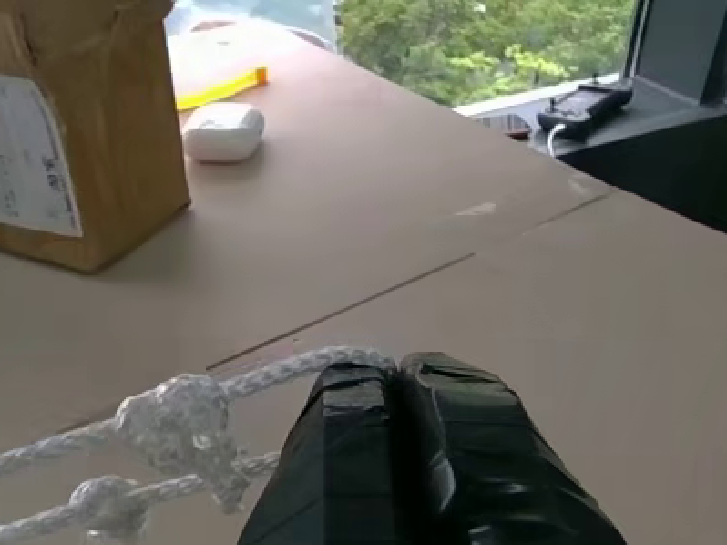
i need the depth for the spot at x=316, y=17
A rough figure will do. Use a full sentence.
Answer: From the viewpoint of this photo, the spot at x=316, y=17 is 676 millimeters away.
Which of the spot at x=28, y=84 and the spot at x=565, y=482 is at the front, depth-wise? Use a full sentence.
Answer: Between the spot at x=565, y=482 and the spot at x=28, y=84, the nearer to the camera turns out to be the spot at x=565, y=482.
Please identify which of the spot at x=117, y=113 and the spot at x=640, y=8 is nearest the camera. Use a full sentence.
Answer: Of the spot at x=117, y=113 and the spot at x=640, y=8, the one in front from the camera's view is the spot at x=117, y=113.
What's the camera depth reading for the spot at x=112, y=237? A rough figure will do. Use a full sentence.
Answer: Looking through the camera, the spot at x=112, y=237 is about 287 millimeters away.
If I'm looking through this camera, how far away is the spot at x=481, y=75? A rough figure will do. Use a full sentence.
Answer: In this image, the depth of the spot at x=481, y=75 is roughly 1135 millimeters.
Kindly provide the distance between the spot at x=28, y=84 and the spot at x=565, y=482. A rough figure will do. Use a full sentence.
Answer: A straight line from the spot at x=28, y=84 to the spot at x=565, y=482 would be 248 millimeters long.
